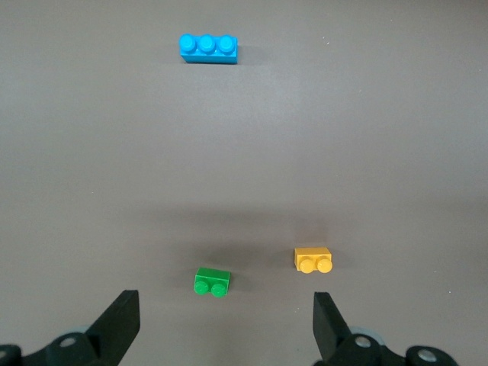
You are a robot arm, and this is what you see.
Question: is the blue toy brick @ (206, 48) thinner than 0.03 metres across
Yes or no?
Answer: No

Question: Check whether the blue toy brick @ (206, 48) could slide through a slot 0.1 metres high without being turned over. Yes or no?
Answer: Yes

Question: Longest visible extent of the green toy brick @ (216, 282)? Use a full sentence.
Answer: The longest measurement of the green toy brick @ (216, 282) is around 0.06 metres.

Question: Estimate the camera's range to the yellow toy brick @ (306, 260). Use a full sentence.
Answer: Relative to the camera, the yellow toy brick @ (306, 260) sits at a depth of 0.53 metres.

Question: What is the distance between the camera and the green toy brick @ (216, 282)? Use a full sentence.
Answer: The green toy brick @ (216, 282) lies at roughly 0.54 metres from the camera.

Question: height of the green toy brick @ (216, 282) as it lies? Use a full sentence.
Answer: In this pose, the height of the green toy brick @ (216, 282) is 0.05 metres.

